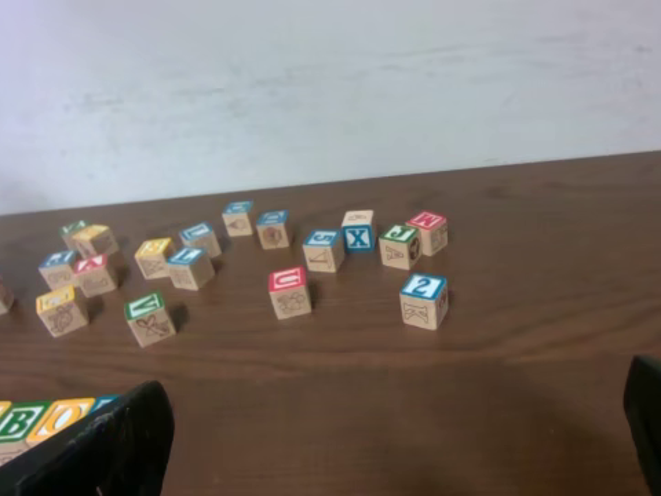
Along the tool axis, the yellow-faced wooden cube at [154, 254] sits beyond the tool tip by 0.332 metres.
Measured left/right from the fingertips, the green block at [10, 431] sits 0.233 metres left.
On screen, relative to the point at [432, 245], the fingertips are lower.
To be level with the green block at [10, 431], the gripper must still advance 0.129 metres.
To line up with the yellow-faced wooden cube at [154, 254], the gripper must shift left.
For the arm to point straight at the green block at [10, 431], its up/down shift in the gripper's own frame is 0.149 metres down.
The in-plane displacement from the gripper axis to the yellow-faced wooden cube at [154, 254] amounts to 0.234 metres left and 0.123 metres down.
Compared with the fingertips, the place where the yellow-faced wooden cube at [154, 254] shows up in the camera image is higher.
